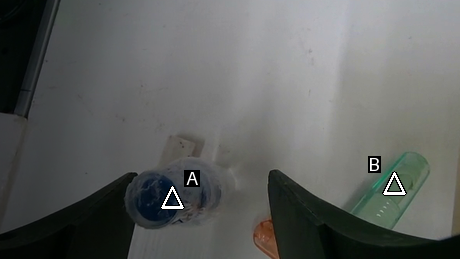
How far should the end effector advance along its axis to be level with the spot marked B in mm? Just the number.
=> 21
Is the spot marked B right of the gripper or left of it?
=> right
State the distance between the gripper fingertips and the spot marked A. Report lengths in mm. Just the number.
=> 61
